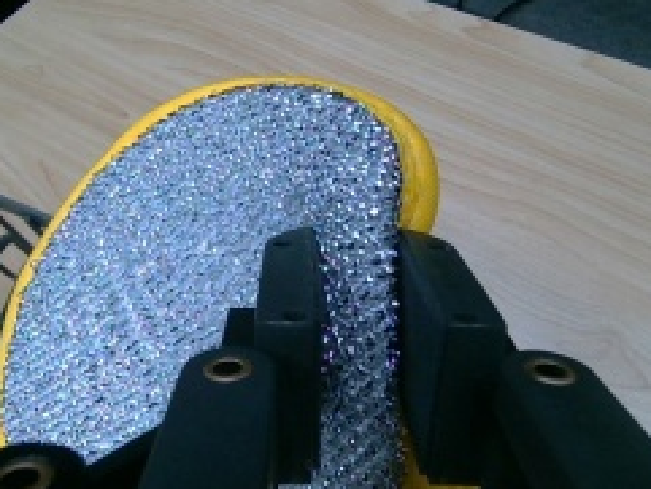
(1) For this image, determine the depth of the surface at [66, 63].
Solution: Around 0.417 metres.
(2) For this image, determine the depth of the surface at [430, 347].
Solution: Around 0.078 metres.
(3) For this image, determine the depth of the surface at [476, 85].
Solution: Around 0.348 metres.
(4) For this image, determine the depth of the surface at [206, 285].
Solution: Around 0.112 metres.
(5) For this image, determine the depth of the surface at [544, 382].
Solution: Around 0.069 metres.
